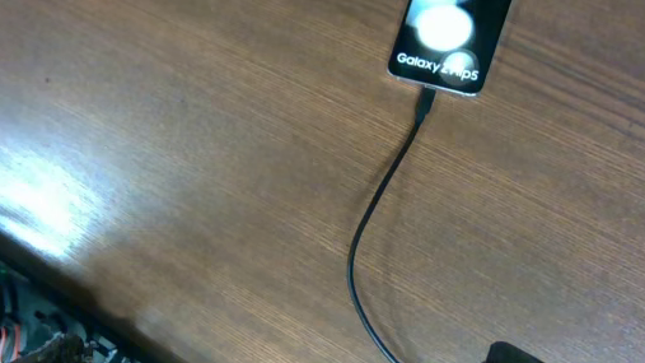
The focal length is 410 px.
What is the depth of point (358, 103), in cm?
32.2
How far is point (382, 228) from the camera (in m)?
0.315
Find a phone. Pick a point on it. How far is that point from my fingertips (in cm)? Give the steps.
Where the fingertips would meet: pixel (288, 360), depth ≈ 9.5 cm
Phone: pixel (458, 9), depth ≈ 30.4 cm
Ahead = object depth - fingertip depth = 30.4 - 9.5 = 20.9 cm
Right of the fingertips ≈ 12.6 cm
Down from the fingertips ≈ -18.2 cm
Straight-line distance = √(ahead² + right² + down²) = √(20.9² + 12.6² + (-18.2)²) = 30.4 cm
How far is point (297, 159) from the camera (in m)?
0.331
